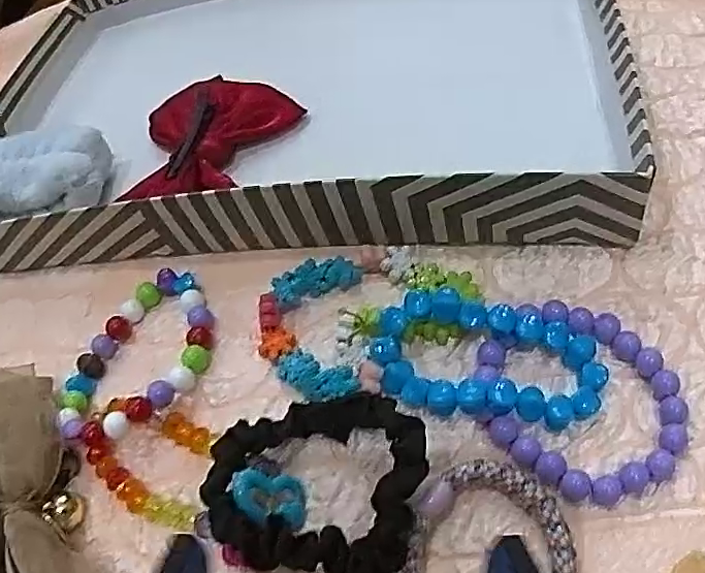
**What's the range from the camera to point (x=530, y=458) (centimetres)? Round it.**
17 centimetres.

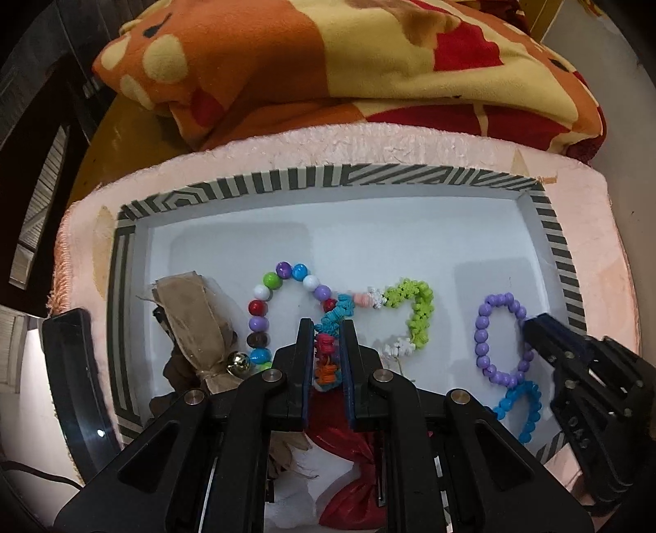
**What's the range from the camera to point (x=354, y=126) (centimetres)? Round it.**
15 centimetres.

